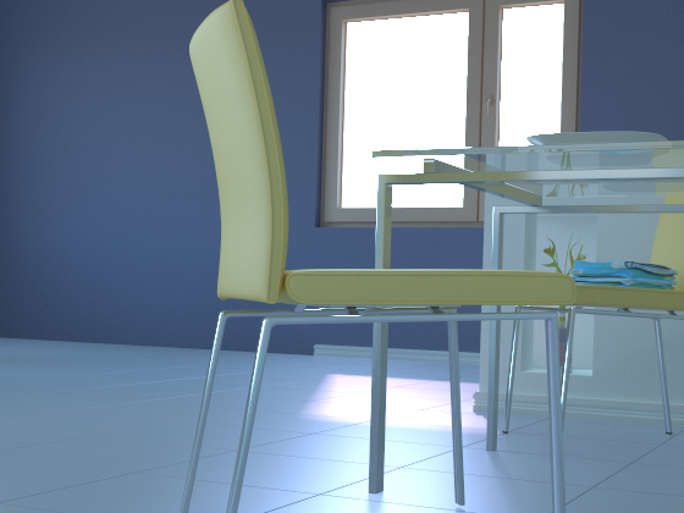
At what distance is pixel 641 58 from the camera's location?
208 inches

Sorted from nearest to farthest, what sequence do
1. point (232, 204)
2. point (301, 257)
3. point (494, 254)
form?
point (232, 204)
point (494, 254)
point (301, 257)

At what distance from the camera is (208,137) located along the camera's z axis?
6.38 metres

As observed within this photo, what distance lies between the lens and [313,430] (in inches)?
107

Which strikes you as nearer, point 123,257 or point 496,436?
point 496,436

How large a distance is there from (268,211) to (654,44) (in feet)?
14.3

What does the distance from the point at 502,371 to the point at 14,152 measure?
471cm

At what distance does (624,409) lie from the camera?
121 inches

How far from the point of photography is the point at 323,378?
4.42m

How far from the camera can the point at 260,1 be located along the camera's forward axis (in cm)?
626

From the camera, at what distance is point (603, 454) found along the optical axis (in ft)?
7.91

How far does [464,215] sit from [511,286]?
14.2ft

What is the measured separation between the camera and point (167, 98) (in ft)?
21.4

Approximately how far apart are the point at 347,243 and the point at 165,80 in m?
1.57

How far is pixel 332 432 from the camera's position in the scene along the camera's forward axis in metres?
2.67

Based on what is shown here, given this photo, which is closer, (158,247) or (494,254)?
(494,254)

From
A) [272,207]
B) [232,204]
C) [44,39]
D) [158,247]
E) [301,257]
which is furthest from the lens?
[44,39]

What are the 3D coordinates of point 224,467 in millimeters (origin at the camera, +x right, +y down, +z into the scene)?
(-230, 411, 2104)

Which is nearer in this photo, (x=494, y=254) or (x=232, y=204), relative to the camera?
(x=232, y=204)

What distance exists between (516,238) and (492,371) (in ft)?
2.91

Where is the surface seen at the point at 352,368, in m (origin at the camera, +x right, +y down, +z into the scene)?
(0.05, 0.52, 5.06)

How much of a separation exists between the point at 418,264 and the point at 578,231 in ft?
7.45

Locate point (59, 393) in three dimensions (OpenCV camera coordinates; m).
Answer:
(-0.90, 0.44, 3.46)
